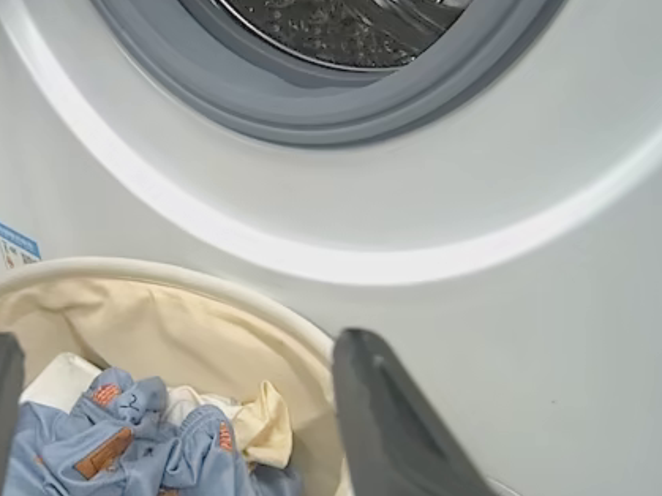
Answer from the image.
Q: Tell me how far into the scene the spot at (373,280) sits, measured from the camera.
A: 46.1 cm
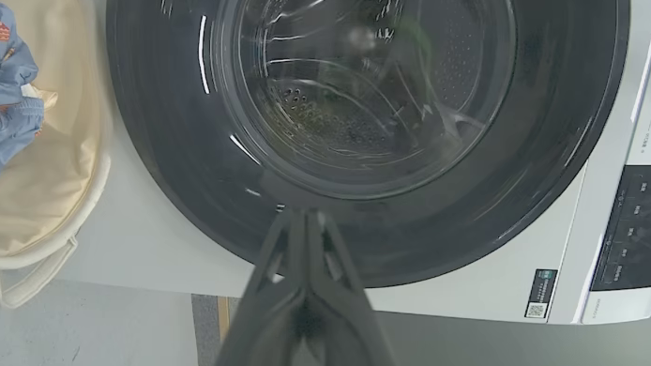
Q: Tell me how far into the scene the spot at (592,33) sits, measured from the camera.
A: 38.1 cm
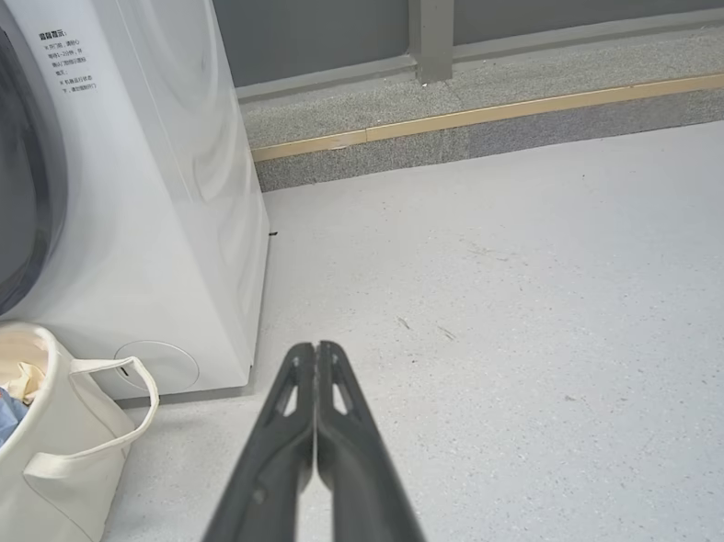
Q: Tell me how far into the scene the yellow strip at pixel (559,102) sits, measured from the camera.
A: 108.9 cm
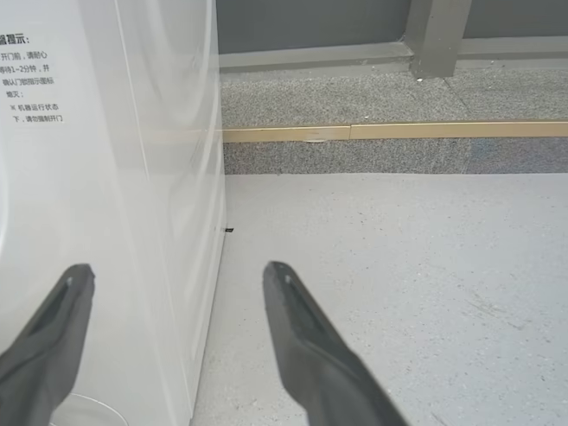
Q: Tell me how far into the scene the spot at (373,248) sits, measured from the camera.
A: 80.5 cm
